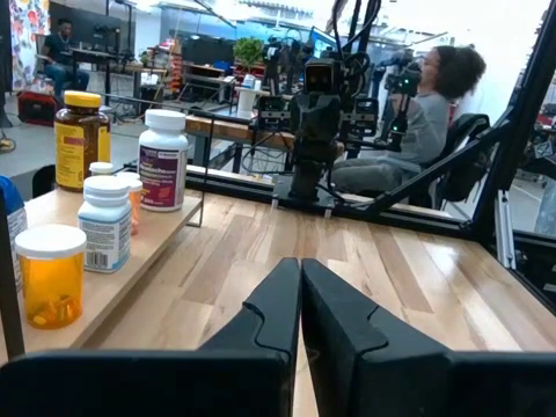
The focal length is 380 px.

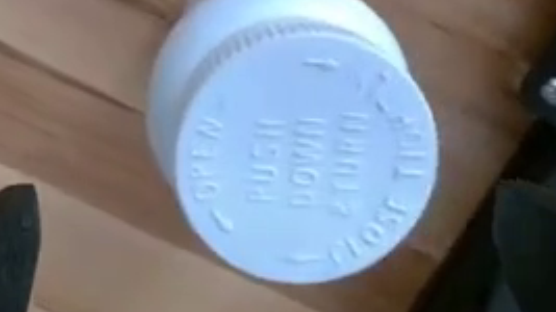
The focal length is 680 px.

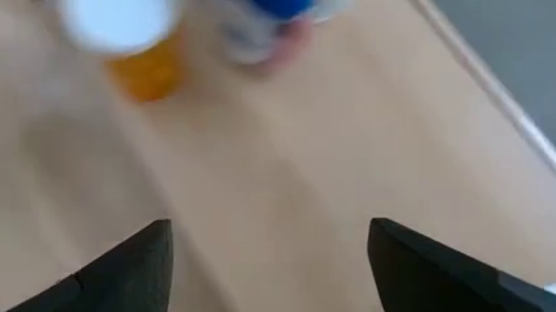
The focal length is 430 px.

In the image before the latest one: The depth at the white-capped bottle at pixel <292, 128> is 0.12 m.
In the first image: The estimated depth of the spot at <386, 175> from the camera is 1.88 m.
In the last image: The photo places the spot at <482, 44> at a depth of 1.10 m.
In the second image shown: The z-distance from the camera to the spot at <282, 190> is 0.13 m.
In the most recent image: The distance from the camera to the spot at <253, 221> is 0.22 m.
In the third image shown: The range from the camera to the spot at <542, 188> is 0.25 m.
